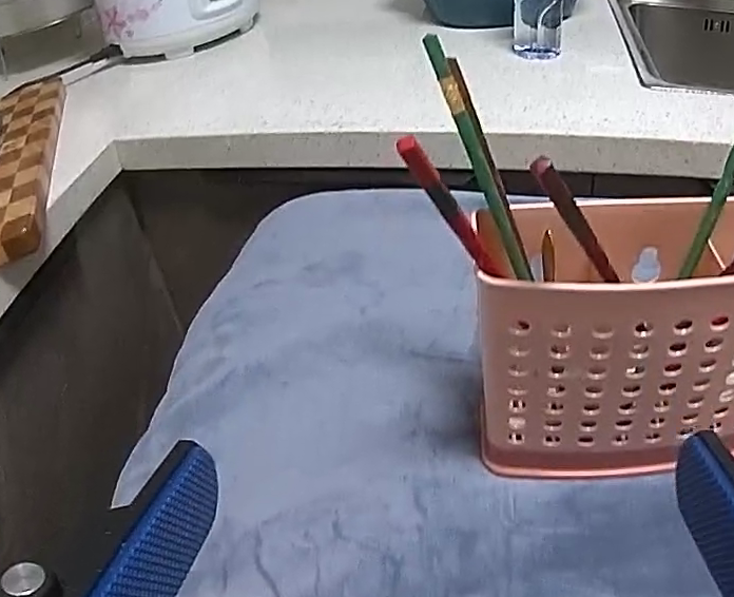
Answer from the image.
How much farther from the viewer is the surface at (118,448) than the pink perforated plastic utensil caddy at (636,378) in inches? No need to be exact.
16
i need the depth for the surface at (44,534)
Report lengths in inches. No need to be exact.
23
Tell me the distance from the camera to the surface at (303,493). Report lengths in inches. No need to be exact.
14
